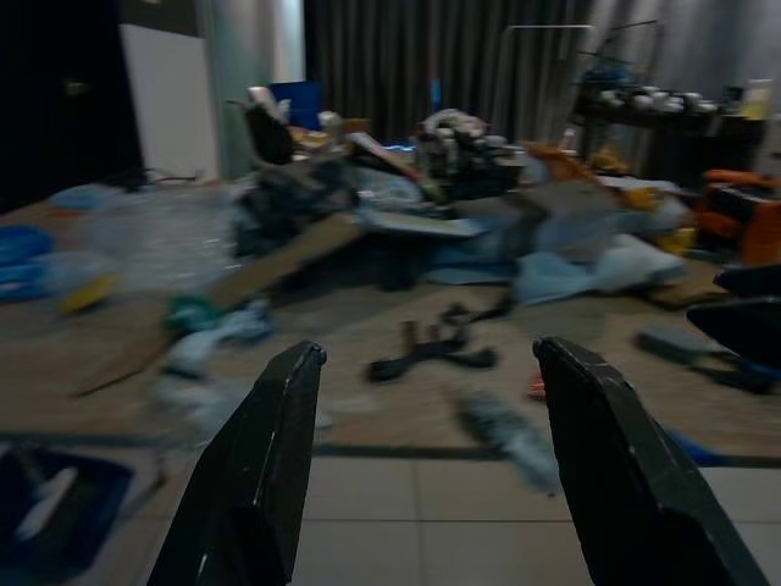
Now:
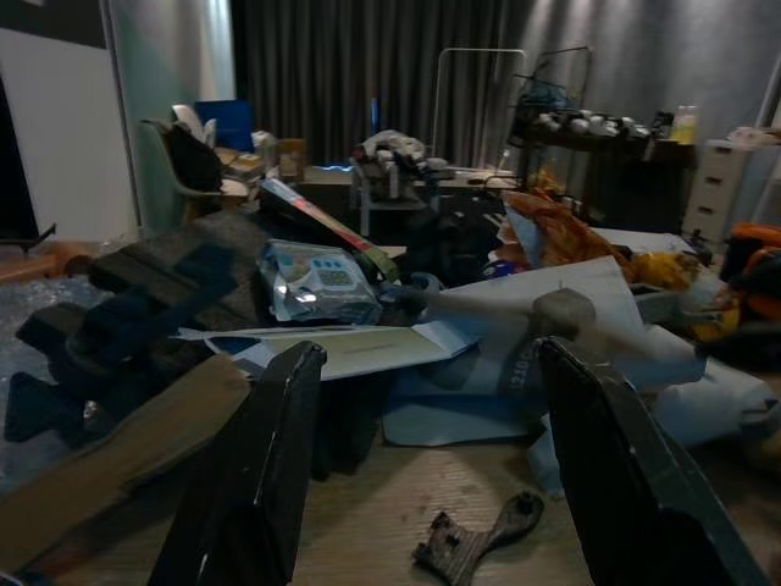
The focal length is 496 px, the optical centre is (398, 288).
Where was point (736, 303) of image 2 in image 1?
[695, 223]
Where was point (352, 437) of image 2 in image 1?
[407, 270]
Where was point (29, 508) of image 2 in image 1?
[251, 274]
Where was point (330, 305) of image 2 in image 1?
[396, 208]
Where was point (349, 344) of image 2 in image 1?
[407, 220]
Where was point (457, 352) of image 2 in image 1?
[475, 233]
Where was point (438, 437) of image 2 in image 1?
[460, 280]
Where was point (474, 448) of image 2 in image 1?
[481, 286]
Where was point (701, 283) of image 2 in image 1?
[667, 208]
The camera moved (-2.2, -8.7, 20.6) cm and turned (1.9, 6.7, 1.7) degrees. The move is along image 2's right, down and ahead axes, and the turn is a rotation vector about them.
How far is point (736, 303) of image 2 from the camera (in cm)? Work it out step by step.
In image 1: (695, 223)
Lens distortion: small
Without the rotation = (695, 223) rotated by (-1.9, -6.7, -1.7) degrees = (618, 236)
Disparity in x = 618 - 736 = -118 px
Pixels from centre = 618 - 398 = 220 px
Depth = (focal length * move right - pixels from centre * move ahead) / disparity = (496 * (-2.2) - 220 * 20.6) / (-118) = (-1091.2 - 4532) / (-118) = -5623.2 / (-118) = 47.7 cm
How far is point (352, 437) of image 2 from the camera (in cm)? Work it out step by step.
In image 1: (407, 270)
Lens distortion: small
Without the rotation = (407, 270) rotated by (-1.9, -6.7, -1.7) degrees = (349, 287)
Disparity in y = 287 - 437 = -150 px
Pixels from centre = 287 - 288 = -1 px
Depth = (focal length * move down - pixels from centre * move ahead) / disparity = (496 * (-8.7) - (-1) * 20.6) / (-150) = (-4315.2 - (-20.6)) / (-150) = -4294.6 / (-150) = 28.6 cm
